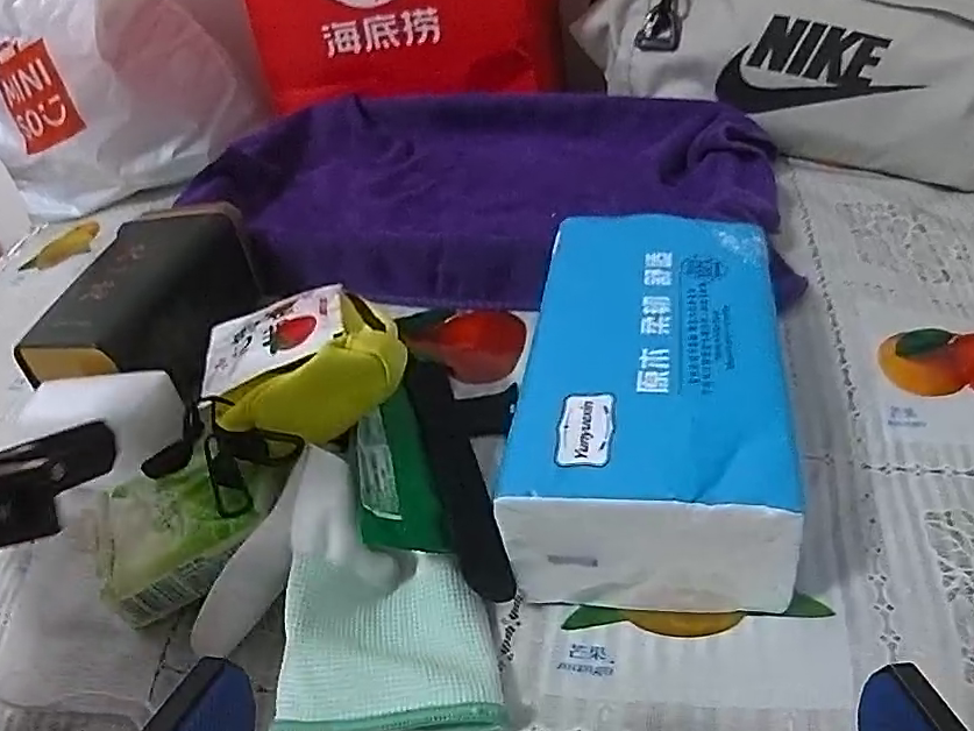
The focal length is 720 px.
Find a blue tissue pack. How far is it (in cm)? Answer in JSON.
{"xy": [648, 484], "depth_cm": 19.3}
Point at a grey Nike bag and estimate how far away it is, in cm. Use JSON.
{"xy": [875, 49], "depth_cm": 38.1}
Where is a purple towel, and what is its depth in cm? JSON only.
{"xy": [435, 201], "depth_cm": 42.3}
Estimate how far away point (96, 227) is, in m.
0.488
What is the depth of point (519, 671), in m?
0.216
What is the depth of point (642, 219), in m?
0.285
